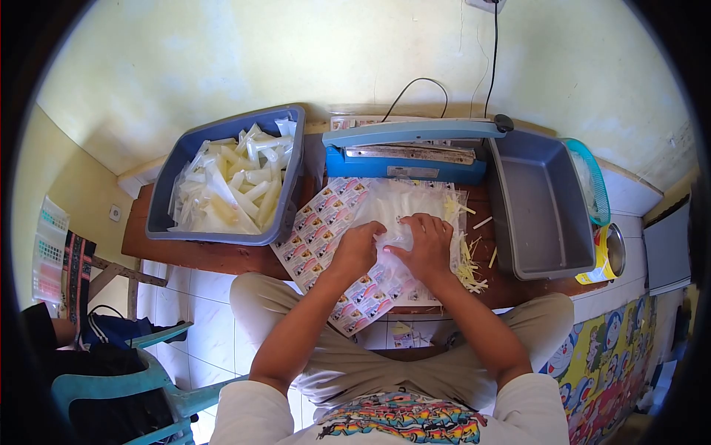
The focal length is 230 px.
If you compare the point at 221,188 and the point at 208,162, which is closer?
the point at 221,188

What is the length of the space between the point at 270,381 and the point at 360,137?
507mm

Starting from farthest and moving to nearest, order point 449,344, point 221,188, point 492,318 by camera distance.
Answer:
1. point 449,344
2. point 221,188
3. point 492,318

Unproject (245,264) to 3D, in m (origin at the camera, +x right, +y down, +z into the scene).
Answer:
(-0.293, 0.085, 0.536)

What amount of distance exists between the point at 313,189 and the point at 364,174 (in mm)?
144

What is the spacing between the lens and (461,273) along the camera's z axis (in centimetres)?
47.7

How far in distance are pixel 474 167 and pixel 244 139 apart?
60.1cm

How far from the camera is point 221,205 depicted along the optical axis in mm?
470

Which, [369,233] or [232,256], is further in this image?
[232,256]

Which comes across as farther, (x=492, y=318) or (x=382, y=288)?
(x=382, y=288)

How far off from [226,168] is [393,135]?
43.2 cm

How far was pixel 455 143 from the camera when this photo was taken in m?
0.555

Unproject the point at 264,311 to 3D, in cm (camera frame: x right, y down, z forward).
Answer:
(-17.1, 14.5, 36.8)

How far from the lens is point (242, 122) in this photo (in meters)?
0.509

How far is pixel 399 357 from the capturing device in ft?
1.863

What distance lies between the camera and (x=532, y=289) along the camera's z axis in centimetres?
45.3

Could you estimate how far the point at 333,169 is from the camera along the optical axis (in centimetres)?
55.0

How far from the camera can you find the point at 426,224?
44.1 centimetres

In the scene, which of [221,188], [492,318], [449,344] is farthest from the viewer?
[449,344]

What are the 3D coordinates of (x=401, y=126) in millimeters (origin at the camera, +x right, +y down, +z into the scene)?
(89, -219, 432)

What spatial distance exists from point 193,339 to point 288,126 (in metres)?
0.983

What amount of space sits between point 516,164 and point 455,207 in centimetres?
25.3

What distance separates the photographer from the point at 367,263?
413 mm
